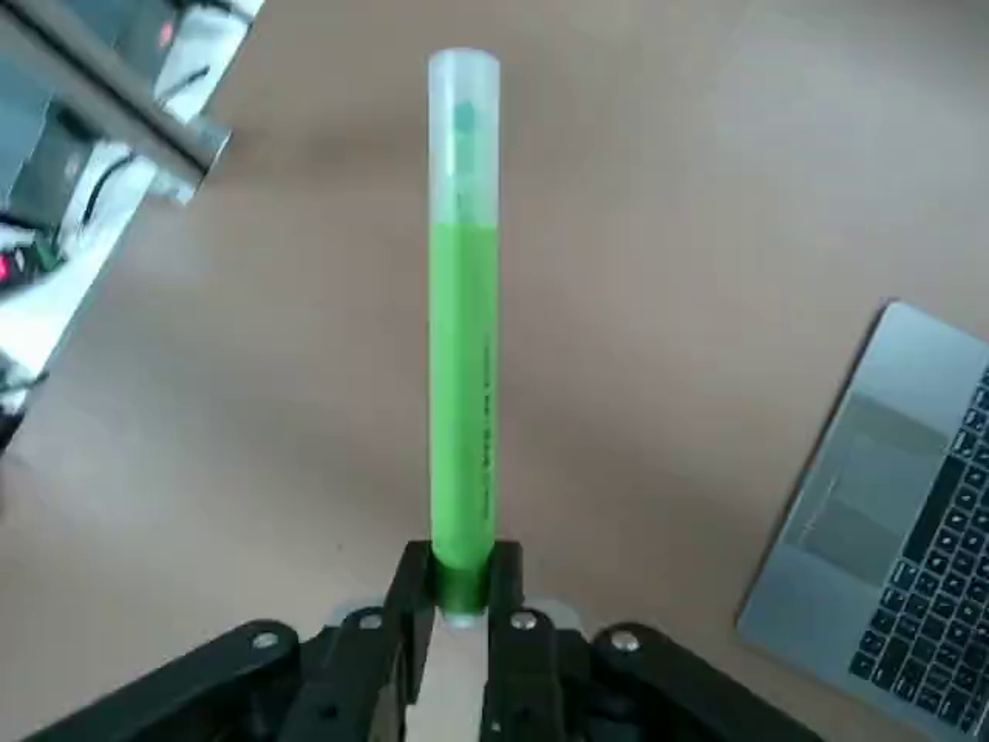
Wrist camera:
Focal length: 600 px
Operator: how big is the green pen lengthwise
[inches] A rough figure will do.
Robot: 5 inches.
